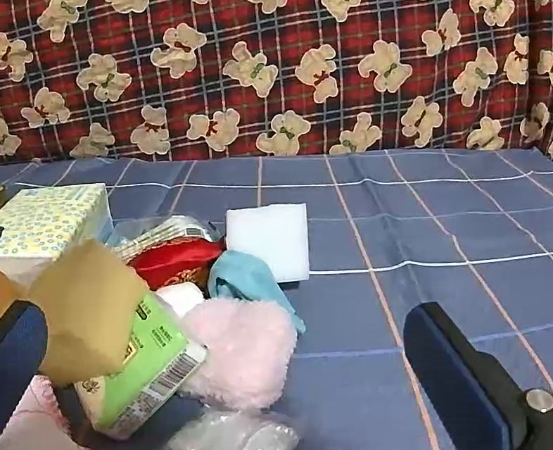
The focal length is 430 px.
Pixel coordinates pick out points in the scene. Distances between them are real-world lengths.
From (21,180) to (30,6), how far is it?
243 mm

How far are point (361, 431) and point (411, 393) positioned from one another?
4.0 centimetres

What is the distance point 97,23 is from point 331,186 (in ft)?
1.20

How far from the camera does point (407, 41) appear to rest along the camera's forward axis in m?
0.54

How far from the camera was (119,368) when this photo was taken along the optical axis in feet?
0.63

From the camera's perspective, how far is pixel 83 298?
0.628 ft

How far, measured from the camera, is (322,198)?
1.538 ft

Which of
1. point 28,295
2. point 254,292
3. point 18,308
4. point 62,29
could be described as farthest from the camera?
point 62,29

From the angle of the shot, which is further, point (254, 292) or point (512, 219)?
point (512, 219)

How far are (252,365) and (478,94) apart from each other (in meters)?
0.54

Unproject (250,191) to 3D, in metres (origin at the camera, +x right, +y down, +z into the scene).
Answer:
(-0.029, -0.038, 0.489)

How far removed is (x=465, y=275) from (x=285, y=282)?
15.0 centimetres

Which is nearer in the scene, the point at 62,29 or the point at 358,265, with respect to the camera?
the point at 358,265

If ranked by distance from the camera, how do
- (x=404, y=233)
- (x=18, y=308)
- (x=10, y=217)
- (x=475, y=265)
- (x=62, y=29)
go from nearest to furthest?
(x=18, y=308)
(x=10, y=217)
(x=475, y=265)
(x=404, y=233)
(x=62, y=29)

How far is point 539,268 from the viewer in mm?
327

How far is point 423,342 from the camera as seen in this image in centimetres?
10.1

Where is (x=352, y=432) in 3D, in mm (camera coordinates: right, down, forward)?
(41, 108, 206)

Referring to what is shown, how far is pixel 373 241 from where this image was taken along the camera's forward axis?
1.261 ft

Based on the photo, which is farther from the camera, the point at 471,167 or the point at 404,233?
the point at 471,167

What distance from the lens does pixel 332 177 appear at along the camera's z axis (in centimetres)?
52.6

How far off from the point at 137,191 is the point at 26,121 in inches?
9.19

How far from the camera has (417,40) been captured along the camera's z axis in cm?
53.3

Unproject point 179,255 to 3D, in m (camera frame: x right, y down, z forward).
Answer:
(-0.063, 0.021, 0.278)
